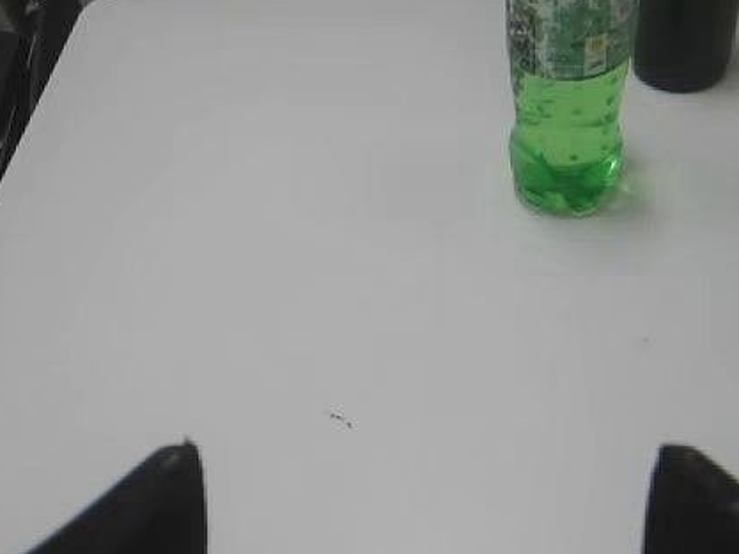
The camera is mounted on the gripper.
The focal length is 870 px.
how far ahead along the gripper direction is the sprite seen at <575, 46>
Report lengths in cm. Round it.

30

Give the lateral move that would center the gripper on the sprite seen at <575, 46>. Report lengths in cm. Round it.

7 right

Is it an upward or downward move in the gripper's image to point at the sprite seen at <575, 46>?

up

